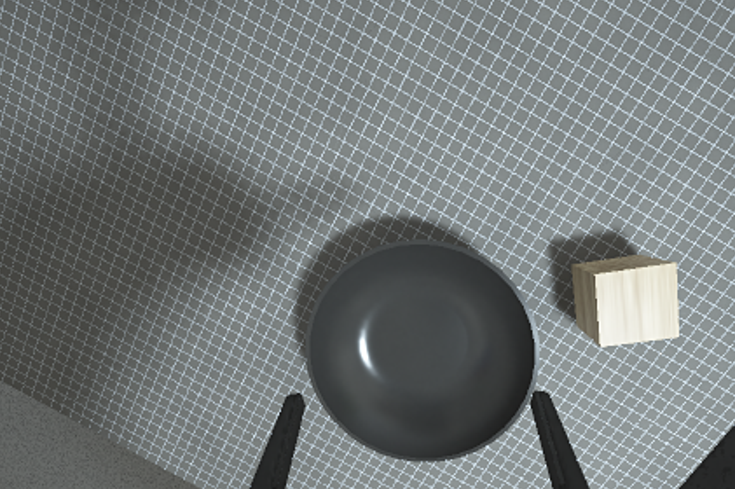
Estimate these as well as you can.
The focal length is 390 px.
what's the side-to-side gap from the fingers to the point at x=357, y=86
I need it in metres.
0.038 metres left
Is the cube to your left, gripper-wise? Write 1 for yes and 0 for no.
0
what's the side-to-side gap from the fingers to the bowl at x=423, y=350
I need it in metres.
0.006 metres right
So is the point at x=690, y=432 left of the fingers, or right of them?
Right
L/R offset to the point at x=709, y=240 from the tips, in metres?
0.194 metres right
